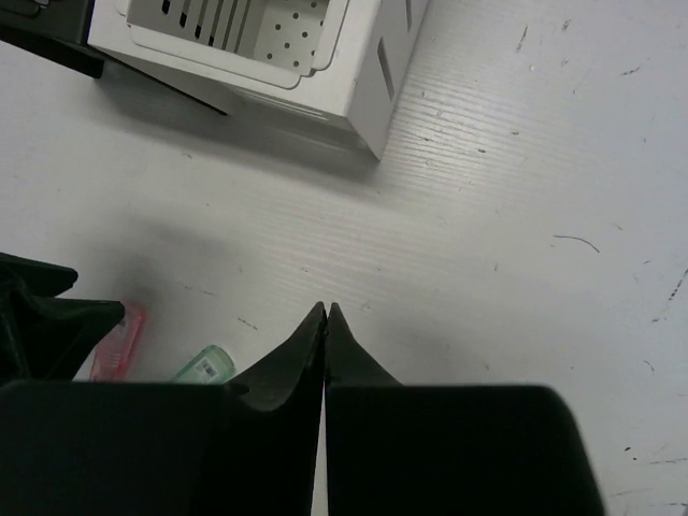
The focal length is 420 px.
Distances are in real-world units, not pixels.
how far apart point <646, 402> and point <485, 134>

19.6 cm

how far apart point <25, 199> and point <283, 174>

20.7 cm

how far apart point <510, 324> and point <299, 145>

18.0 cm

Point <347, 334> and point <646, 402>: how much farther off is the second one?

14.8 cm

